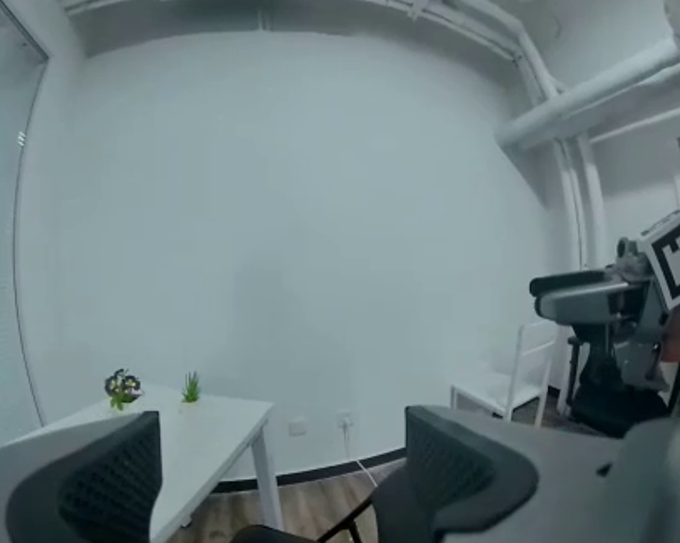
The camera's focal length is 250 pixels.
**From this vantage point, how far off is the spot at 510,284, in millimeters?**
1648

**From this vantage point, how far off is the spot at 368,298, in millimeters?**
1282

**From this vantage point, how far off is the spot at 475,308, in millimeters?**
1525

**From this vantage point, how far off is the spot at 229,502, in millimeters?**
908

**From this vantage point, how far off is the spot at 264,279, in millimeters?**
1115

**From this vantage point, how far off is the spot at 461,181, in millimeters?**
1548

